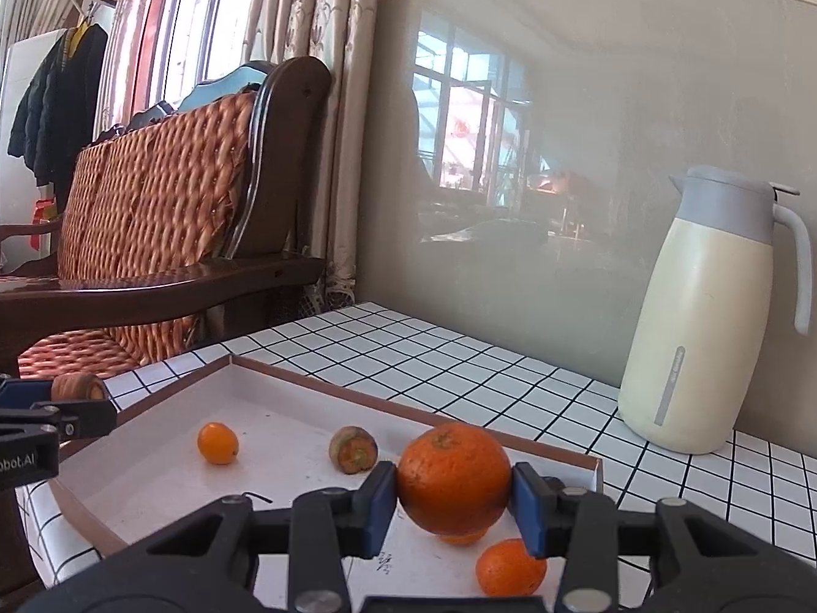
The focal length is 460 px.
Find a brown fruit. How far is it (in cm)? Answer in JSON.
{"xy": [351, 446], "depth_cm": 32.8}
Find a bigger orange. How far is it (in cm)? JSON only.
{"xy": [453, 474], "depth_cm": 13.2}
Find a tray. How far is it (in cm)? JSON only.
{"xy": [136, 479], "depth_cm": 28.0}
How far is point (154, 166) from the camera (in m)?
0.82
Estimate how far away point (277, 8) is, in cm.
62.8
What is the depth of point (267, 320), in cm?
69.4
